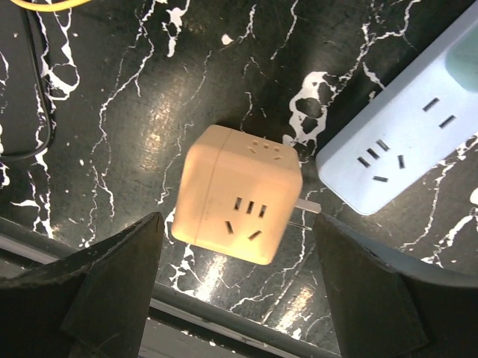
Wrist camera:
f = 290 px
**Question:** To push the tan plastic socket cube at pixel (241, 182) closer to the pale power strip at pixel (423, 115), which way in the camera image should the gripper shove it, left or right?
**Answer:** Right.

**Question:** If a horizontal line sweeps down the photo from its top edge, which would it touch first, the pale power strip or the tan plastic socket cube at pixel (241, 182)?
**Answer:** The pale power strip.

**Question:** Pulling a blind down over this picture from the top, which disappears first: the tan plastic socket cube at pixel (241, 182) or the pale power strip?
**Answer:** The pale power strip.

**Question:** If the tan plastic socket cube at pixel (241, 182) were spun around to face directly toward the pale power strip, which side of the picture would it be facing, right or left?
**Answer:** Right.

